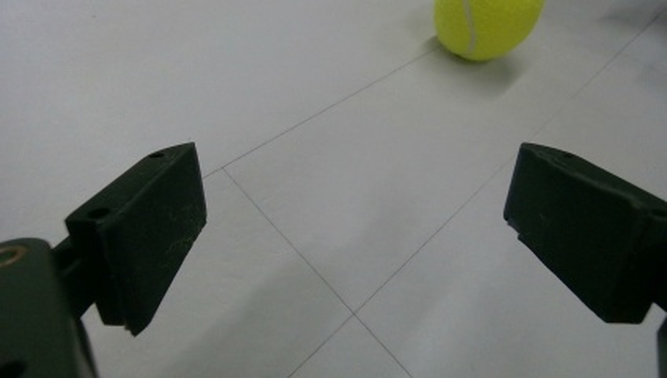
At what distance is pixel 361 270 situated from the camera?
0.464 ft

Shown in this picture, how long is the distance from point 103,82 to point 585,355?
0.267 meters

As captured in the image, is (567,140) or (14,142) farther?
(567,140)

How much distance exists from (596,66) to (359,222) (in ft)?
0.790

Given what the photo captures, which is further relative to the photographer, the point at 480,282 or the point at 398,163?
the point at 398,163

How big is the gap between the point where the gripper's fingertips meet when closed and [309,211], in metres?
0.052

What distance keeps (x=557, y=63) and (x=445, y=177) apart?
0.529 feet

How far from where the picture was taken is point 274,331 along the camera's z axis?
0.124m

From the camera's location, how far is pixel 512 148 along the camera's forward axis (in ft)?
0.638

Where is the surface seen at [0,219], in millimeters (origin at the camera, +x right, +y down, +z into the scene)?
(-136, 12, 138)

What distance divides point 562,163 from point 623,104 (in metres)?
0.219

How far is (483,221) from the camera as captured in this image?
0.535ft

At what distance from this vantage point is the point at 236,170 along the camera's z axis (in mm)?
164

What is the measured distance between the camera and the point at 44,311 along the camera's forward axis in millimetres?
48

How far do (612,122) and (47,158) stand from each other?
1.058 feet

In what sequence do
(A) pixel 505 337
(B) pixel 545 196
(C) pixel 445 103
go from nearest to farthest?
(B) pixel 545 196 → (A) pixel 505 337 → (C) pixel 445 103

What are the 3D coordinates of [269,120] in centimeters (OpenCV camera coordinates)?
(-3.5, -3.7, 18.6)

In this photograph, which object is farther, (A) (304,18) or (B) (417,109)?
(A) (304,18)

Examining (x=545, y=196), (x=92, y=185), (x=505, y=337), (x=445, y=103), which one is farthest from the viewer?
(x=445, y=103)

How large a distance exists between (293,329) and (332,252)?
35mm

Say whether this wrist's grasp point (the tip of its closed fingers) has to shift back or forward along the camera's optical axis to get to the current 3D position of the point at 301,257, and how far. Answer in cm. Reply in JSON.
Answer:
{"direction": "forward", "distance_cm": 3.4}

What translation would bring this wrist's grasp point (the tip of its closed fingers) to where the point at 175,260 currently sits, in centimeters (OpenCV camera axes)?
(-4.2, 2.2, -2.7)

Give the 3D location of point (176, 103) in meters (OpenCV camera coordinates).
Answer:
(-0.086, -0.047, 0.188)

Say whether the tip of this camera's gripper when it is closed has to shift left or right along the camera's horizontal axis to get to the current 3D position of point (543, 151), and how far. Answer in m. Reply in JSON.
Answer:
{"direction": "right", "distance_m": 0.048}

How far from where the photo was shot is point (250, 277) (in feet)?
0.441

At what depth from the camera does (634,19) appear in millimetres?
312

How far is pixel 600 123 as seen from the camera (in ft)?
0.715
